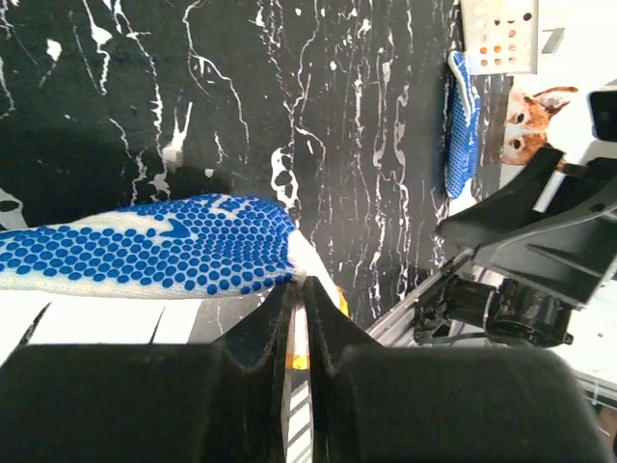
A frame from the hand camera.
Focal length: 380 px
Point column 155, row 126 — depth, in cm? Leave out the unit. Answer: 19.0
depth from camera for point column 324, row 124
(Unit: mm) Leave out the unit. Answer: 289
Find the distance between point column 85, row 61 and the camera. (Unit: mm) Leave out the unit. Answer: 161
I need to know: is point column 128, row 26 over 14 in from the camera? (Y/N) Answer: N
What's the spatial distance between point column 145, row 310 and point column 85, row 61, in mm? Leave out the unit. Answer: 117
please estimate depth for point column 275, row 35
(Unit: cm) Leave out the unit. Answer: 23.7
